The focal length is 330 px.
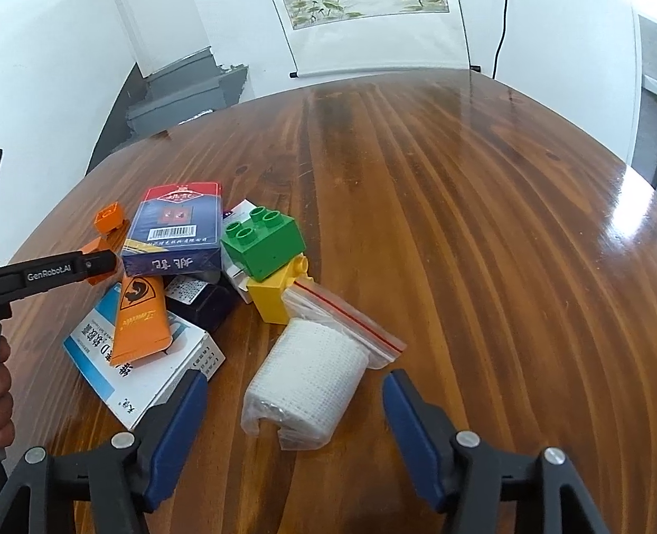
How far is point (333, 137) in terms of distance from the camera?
354mm

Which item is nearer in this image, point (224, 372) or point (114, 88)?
point (224, 372)

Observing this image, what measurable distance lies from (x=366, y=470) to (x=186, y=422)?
0.069m

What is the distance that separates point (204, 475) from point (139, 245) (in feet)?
0.396

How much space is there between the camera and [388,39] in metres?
0.981

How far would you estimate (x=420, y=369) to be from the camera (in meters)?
0.133

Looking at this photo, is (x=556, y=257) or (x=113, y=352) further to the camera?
(x=556, y=257)

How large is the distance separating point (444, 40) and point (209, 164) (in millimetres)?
1017

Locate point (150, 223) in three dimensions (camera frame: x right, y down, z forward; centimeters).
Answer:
(-10.3, -2.7, 16.9)

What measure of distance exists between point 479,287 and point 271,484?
136 mm

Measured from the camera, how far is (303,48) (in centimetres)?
114.5

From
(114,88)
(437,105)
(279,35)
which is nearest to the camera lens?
(437,105)

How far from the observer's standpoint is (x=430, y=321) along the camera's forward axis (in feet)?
0.492

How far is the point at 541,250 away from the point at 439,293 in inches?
3.07

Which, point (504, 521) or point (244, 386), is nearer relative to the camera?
point (504, 521)

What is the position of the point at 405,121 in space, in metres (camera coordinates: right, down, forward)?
(0.096, -0.176, 0.358)

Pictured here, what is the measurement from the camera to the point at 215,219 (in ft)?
0.586

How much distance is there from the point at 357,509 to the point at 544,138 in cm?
37.9

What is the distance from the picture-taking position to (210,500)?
3.96 inches

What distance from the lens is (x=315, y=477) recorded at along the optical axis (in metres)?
0.105

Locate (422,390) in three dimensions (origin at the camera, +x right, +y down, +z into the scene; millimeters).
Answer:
(40, 50, 125)

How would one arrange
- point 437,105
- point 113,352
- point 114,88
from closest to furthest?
point 113,352, point 437,105, point 114,88

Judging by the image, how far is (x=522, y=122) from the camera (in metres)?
0.323
